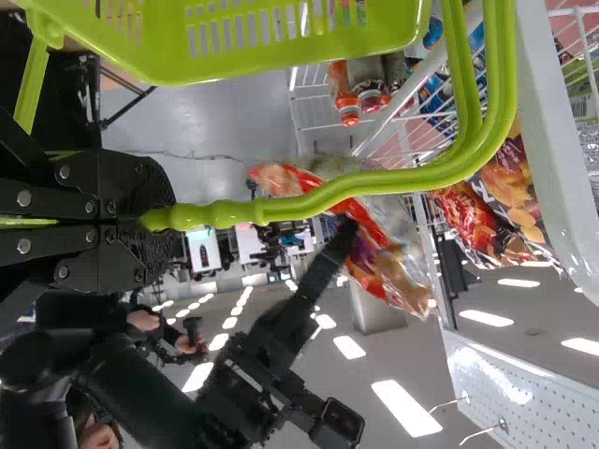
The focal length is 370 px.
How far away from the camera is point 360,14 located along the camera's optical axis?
27.4 cm

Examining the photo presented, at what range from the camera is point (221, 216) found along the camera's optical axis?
0.162 m

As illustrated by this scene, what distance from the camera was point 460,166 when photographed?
0.144 m

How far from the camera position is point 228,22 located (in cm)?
30.3

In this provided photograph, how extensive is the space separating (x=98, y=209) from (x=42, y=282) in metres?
0.033

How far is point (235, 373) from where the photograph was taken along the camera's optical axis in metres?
0.311

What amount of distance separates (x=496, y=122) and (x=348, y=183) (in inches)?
2.38

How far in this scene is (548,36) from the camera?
188 millimetres

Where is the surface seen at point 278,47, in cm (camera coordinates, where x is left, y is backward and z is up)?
(1.6, -29.2, 13.9)

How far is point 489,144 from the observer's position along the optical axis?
140 mm

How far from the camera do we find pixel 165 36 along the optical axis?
11.47 inches

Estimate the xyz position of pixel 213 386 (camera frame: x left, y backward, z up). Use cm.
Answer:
(7.2, -30.8, -14.0)

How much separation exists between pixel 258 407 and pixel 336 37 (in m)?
0.303

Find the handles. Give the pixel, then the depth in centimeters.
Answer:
[374,182], 15.3 centimeters
